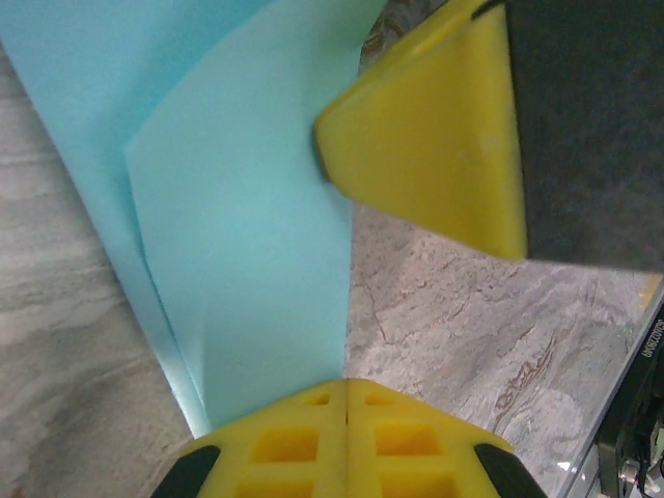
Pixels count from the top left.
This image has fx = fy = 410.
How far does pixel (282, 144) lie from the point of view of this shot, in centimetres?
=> Measured from the camera, pixel (282, 144) is 7.6 centimetres away.
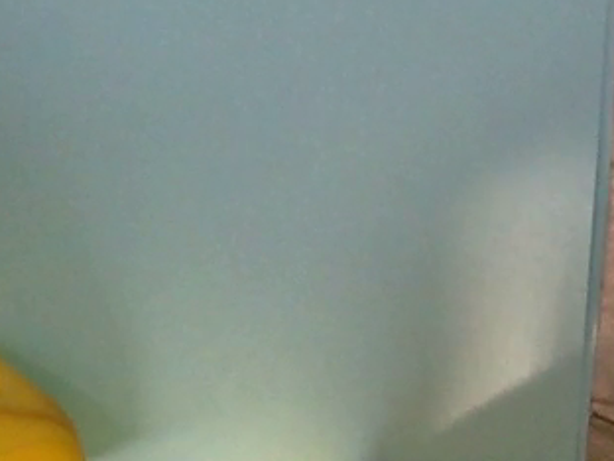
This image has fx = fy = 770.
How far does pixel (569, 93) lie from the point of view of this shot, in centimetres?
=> Measured from the camera, pixel (569, 93) is 6.6 centimetres away.
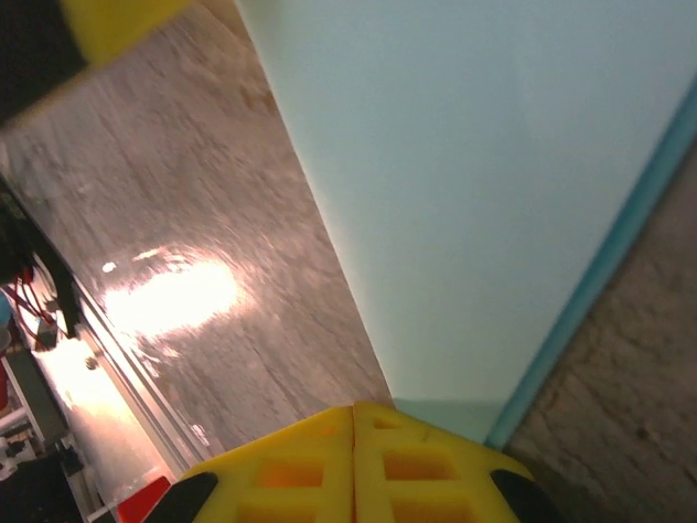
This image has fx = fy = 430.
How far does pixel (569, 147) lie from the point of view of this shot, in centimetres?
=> Measured from the camera, pixel (569, 147) is 5.2 centimetres away.
